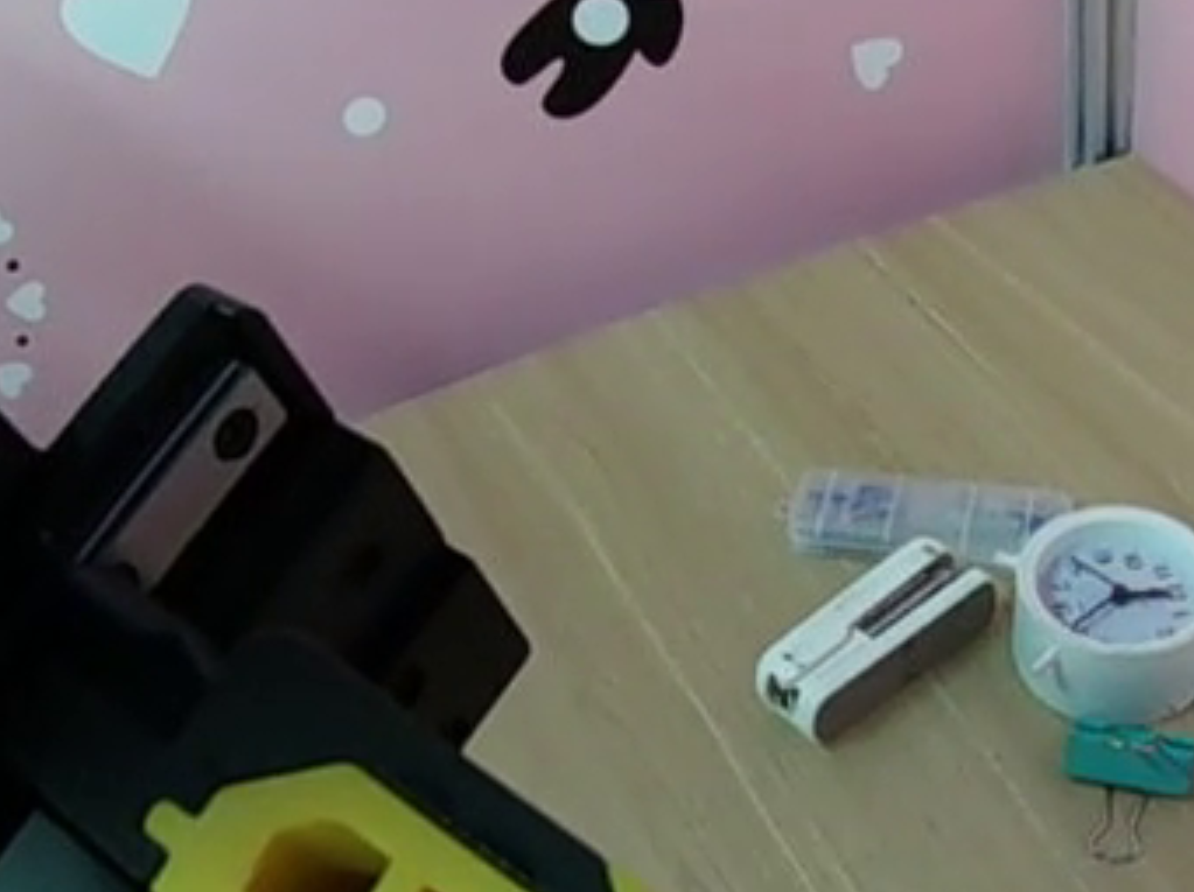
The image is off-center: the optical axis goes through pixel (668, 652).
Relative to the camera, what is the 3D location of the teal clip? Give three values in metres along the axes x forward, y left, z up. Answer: (0.550, -0.171, -0.036)
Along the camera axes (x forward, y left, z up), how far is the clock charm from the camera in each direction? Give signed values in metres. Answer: (0.580, -0.172, 0.023)
